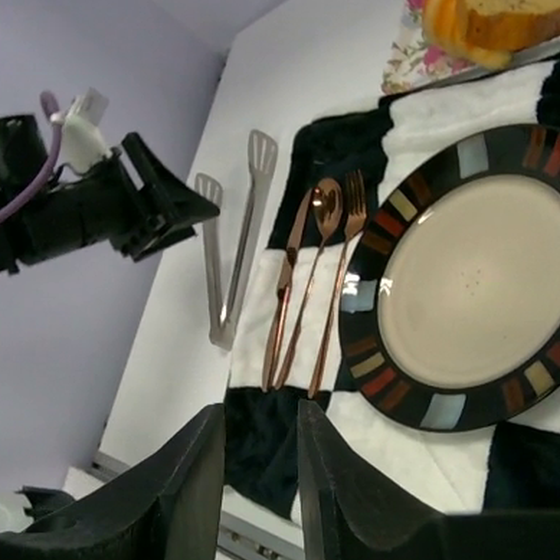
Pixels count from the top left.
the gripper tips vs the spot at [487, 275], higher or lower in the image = lower
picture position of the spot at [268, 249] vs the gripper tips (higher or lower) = higher
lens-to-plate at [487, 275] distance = 39.2 cm
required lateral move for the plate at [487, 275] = right
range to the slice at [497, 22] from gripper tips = 39.9 cm
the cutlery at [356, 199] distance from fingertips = 41.5 cm
